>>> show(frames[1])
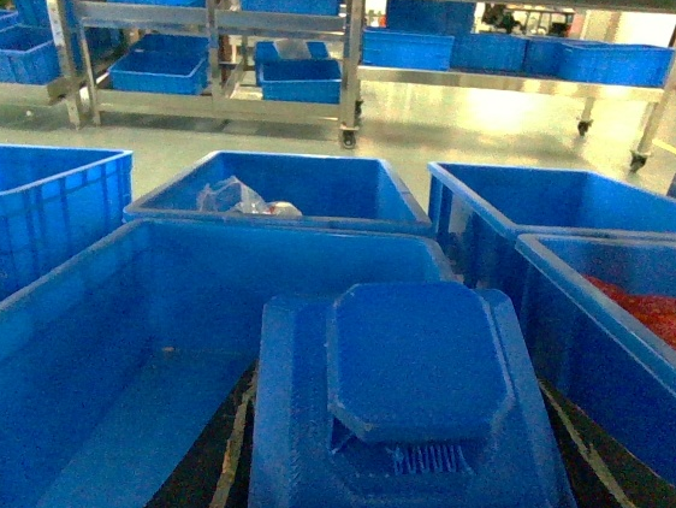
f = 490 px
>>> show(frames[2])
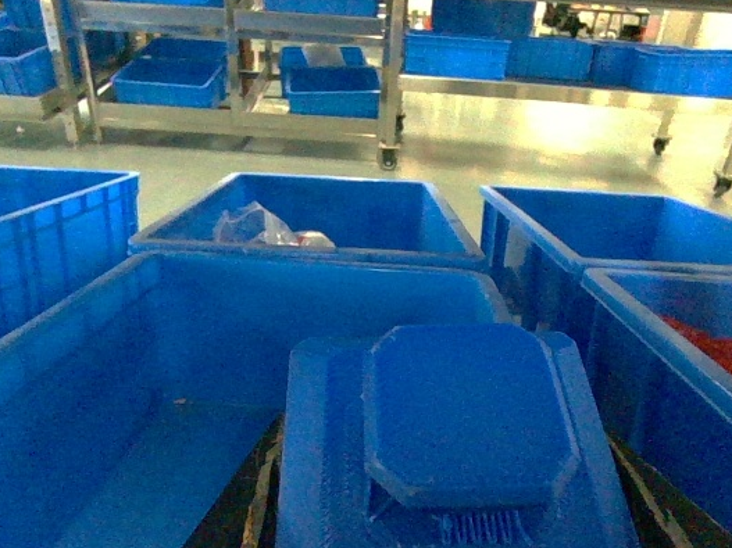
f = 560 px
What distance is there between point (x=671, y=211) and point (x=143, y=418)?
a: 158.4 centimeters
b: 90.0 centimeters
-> b
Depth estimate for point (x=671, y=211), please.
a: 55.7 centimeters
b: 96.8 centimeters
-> b
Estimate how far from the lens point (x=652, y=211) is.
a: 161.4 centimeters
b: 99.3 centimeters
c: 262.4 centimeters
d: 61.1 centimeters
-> b
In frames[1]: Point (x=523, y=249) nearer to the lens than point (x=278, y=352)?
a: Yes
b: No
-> b
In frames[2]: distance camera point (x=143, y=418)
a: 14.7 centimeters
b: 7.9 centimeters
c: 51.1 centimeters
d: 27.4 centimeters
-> c
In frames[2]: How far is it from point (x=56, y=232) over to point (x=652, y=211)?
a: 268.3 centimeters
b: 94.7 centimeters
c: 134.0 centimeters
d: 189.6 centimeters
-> b
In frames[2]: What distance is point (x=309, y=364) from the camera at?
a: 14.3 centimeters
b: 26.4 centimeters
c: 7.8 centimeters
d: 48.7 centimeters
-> c
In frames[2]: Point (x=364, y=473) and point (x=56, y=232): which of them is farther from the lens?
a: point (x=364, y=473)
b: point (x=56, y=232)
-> b
